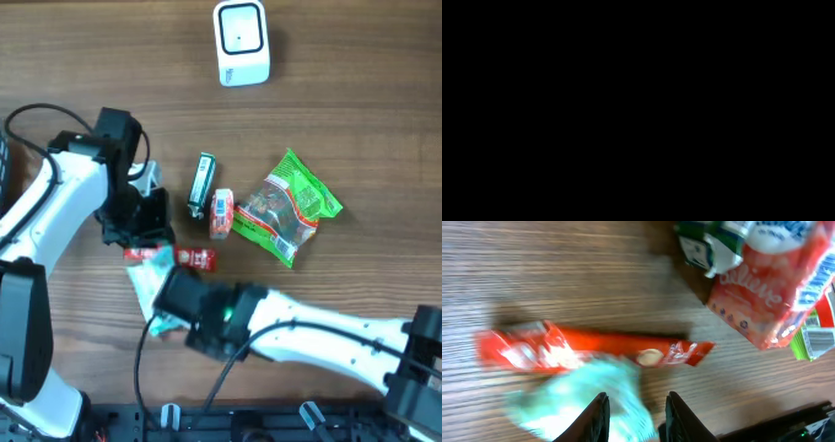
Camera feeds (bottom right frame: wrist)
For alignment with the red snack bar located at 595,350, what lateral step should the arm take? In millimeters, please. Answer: 27 to the left
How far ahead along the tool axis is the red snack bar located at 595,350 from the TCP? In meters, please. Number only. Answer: 0.042
